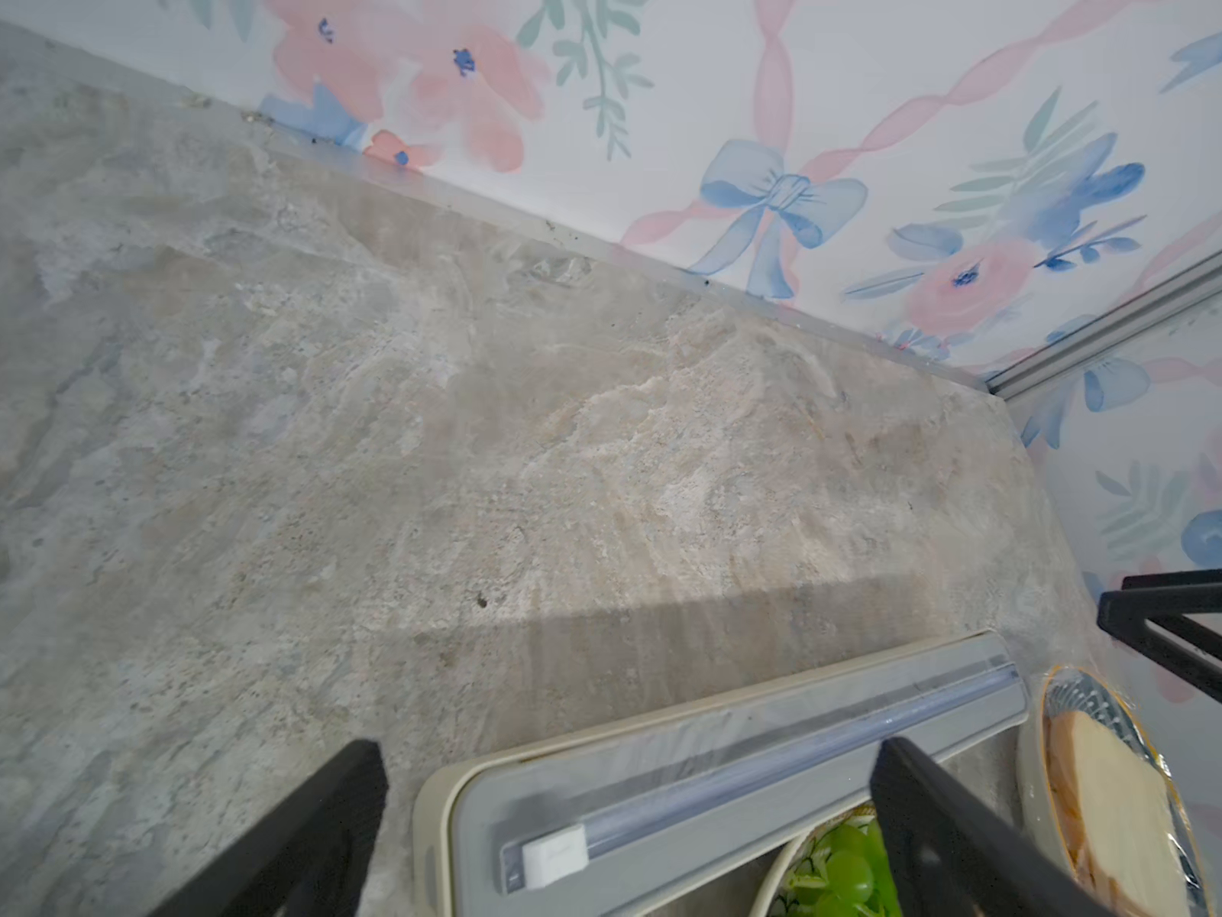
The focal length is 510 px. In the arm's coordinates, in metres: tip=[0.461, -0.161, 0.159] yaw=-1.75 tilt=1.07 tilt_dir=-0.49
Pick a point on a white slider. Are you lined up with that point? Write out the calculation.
White slider: pixel (553, 859)
Where the gripper would land if lowered vertically: (498, 767)
Error right in the image ≈ 0.017 m
Error up in the image ≈ -0.022 m
Image right, in the arm's axes = (cos(yaw), sin(yaw)) = (cos(-1.75), sin(-1.75)) = (-0.178, -0.984)
Image up, in the arm's axes = (-sin(yaw), cos(yaw)) = (0.984, -0.178)
Move = error right × image right + error up × image up = 0.017 × (-0.178, -0.984) + (-0.022) × (0.984, -0.178) = (-0.025, -0.013) m
Target = tip + move = (0.461, -0.161) + (-0.025, -0.013) = (0.436, -0.174) m
Distance to move = √((-0.025)² + (-0.013)²) = 0.028 m
Lined up (within 0.02 m)? 0.028 ≥ 0.02, so no
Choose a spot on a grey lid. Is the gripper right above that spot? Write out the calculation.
Grey lid: pixel (664, 762)
Where the gripper would land if lowered vertically: (498, 767)
Error right in the image ≈ 0.061 m
Error up in the image ≈ 0.002 m
Image right, in the arm's axes = (cos(yaw), sin(yaw)) = (cos(-1.75), sin(-1.75)) = (-0.178, -0.984)
Image up, in the arm's axes = (-sin(yaw), cos(yaw)) = (0.984, -0.178)
Move = error right × image right + error up × image up = 0.061 × (-0.178, -0.984) + 0.002 × (0.984, -0.178) = (-0.009, -0.060) m
Target = tip + move = (0.461, -0.161) + (-0.009, -0.060) = (0.452, -0.221) m
Distance to move = √((-0.009)² + (-0.060)²) = 0.061 m
Lined up (within 0.02 m)? 0.061 ≥ 0.02, so no
